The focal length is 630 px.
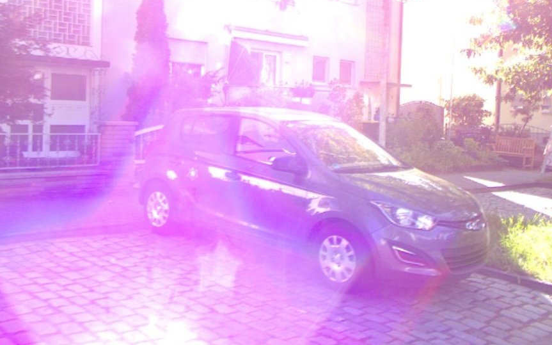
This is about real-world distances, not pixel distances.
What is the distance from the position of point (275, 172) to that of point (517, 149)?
51.7 ft

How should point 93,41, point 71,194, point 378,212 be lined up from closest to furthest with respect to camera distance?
point 378,212 → point 71,194 → point 93,41

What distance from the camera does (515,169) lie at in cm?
1812

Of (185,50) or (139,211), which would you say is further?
(185,50)

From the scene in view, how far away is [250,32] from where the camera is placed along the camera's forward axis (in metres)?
18.0

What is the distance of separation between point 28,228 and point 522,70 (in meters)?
13.4

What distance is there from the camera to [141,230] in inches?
288

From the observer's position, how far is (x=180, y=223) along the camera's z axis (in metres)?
7.23

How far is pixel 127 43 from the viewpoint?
15.2 metres

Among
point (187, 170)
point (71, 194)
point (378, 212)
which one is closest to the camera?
point (378, 212)

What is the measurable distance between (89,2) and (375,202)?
11210mm

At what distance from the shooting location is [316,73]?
2076 centimetres

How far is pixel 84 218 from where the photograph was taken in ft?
23.7

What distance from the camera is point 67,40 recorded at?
45.3ft

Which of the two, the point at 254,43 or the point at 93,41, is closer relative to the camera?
the point at 93,41

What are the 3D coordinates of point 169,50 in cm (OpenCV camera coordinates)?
(-234, -256, 1362)

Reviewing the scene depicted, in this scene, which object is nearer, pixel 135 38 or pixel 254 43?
pixel 135 38

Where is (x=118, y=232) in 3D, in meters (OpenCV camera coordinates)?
(-1.81, 0.66, 7.11)

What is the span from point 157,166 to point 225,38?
35.6 ft

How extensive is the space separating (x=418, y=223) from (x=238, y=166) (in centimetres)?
186

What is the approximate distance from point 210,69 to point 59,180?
29.2 feet

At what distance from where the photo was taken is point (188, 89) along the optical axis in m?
15.0

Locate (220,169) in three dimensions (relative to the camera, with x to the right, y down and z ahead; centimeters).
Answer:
(-60, -3, 665)
